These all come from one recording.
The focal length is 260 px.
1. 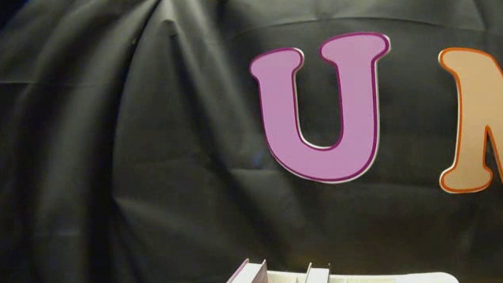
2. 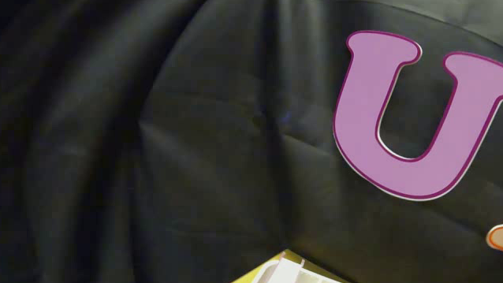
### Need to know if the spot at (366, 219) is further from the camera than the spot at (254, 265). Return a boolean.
false

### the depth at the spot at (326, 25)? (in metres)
about 0.450m

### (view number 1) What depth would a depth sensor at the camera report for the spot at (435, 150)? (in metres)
about 0.361m

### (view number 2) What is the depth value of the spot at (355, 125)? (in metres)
about 0.433m

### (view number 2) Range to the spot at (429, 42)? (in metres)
about 0.332m

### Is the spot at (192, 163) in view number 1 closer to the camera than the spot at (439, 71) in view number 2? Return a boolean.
false

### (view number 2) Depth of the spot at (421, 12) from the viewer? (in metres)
about 0.335m

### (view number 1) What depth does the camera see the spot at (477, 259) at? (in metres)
about 0.312m

